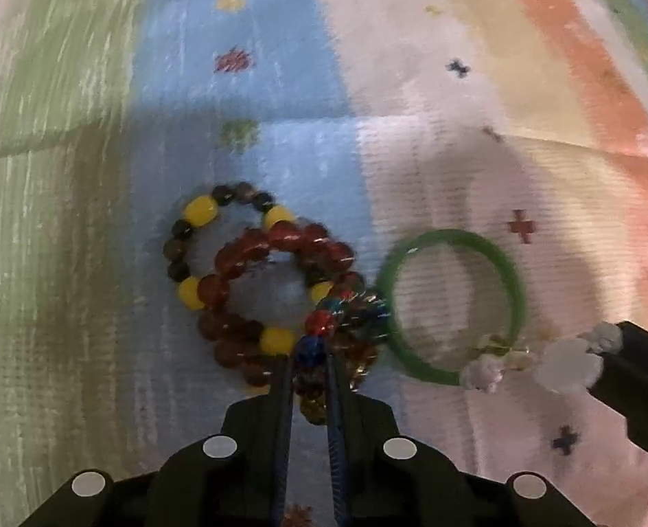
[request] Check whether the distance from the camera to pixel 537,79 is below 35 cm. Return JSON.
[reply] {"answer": true}
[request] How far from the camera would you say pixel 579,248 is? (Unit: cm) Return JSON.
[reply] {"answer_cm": 21.4}
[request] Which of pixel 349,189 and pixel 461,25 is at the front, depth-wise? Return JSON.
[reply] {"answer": "pixel 349,189"}
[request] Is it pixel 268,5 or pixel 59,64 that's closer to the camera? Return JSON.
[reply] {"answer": "pixel 59,64"}
